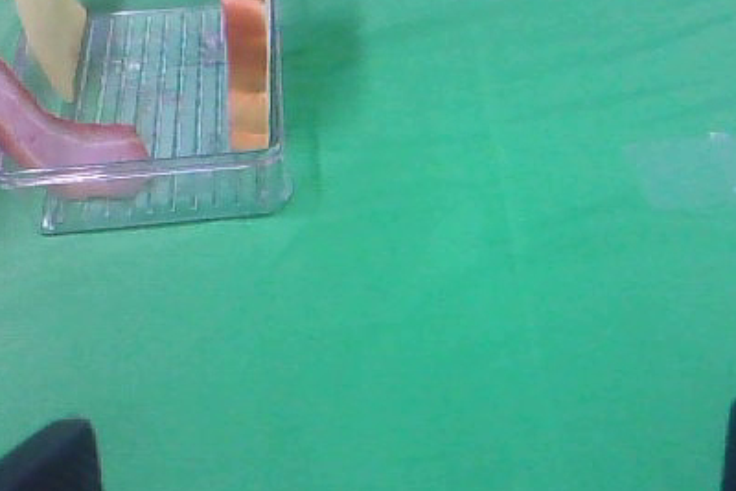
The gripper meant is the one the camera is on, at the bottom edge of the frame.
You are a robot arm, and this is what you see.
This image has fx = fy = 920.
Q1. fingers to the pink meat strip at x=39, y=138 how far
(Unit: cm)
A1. 37.9

